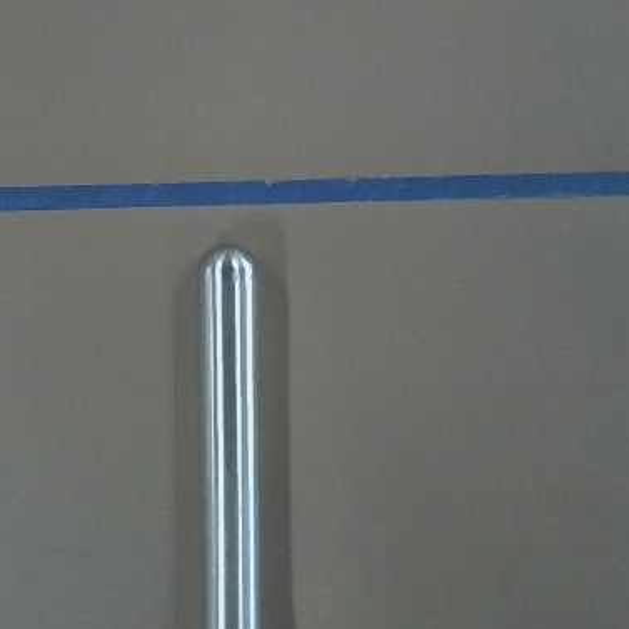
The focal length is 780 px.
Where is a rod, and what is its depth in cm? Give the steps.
Position in the image: (229, 272)
Edge pixels: (204, 455), (258, 455)
Apparent size = 258 - 204 = 54 px
Physical size ≈ 2.2 cm
Depth = focal length * physical size / apparent size = 780 * 2.2 / 54 = 31.8 cm
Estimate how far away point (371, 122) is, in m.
0.310
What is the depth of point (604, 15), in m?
0.304
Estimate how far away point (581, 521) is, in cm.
33.5
